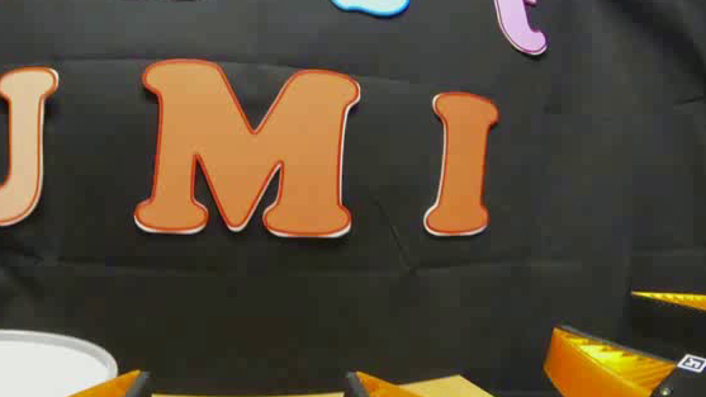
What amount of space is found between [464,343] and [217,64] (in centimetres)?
34.9

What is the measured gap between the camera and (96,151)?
0.24 m

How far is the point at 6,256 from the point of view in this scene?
22.0cm

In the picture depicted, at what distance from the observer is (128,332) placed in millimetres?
257

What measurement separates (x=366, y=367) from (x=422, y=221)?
15.0 cm

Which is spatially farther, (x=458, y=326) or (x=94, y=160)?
(x=458, y=326)

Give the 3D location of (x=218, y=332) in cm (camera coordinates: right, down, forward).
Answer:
(-9.8, 11.9, 28.0)

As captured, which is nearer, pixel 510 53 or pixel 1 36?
pixel 1 36

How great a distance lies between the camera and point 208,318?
0.28 meters

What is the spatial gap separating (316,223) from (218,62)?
0.497ft

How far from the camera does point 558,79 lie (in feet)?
1.19

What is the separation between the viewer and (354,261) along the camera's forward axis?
0.30 meters

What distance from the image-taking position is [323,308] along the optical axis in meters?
0.30

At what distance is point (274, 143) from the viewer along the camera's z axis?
0.28 m

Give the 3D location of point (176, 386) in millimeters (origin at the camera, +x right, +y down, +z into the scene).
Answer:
(-136, 182, 278)

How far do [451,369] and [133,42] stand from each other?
43.2cm
